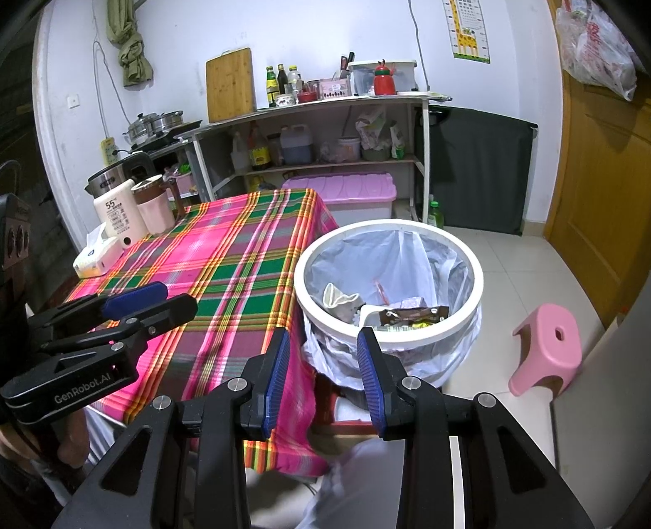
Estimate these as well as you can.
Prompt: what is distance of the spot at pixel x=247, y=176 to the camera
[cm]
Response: Depth: 140.2 centimetres.

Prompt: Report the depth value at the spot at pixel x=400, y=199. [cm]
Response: 146.4 centimetres or so.

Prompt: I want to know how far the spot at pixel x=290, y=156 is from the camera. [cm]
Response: 124.4 centimetres.

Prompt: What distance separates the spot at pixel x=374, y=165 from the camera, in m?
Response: About 1.267 metres.

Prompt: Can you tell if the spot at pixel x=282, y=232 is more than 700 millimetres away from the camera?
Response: no

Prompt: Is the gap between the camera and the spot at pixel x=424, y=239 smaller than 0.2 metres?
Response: no

